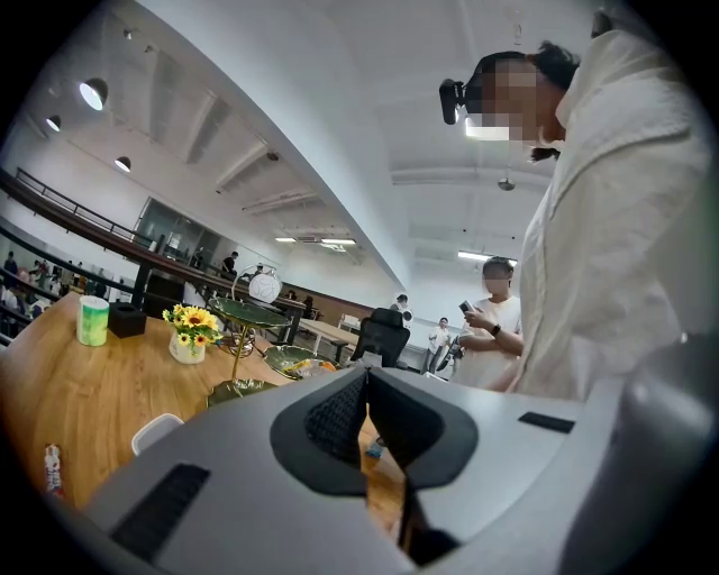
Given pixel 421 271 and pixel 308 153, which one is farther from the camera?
pixel 421 271

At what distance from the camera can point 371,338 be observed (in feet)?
5.489

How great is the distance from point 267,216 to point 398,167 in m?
4.898

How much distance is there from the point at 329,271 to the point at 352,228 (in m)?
3.630

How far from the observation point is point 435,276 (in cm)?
451.8

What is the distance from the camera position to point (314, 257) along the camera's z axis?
6.009 m

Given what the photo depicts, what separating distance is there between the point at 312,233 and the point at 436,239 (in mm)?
3788

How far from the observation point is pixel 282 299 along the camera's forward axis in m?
1.415

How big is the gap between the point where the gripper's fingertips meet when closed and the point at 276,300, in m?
1.440

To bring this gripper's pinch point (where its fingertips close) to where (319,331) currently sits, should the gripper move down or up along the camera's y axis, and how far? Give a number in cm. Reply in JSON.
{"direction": "down", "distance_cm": 53.3}

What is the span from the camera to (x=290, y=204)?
14.349 ft

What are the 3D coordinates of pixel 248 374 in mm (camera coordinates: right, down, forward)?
(-391, 307, 488)

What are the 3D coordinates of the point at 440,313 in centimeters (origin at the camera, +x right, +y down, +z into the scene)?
(208.8, 72.1, 420.3)

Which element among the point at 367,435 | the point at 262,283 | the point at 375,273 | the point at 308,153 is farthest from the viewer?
the point at 375,273

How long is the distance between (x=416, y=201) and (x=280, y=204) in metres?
3.648

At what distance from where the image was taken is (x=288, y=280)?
6071 mm

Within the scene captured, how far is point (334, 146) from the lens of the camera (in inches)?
58.27

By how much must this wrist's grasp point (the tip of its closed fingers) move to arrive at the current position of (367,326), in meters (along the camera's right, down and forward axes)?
(0.059, 0.361, 1.628)

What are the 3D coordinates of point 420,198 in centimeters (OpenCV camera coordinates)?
(111.3, -166.6, 289.2)

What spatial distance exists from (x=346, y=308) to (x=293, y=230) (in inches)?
132.65

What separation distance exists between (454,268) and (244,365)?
4.952 m

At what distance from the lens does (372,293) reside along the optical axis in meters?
5.037

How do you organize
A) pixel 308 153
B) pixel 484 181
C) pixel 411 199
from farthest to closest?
pixel 411 199 > pixel 484 181 > pixel 308 153

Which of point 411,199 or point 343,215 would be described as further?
point 411,199

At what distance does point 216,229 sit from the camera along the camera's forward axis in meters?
4.257

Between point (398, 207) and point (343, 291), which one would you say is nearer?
point (398, 207)

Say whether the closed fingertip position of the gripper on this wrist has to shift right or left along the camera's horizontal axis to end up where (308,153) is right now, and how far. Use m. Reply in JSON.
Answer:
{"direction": "left", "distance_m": 0.477}
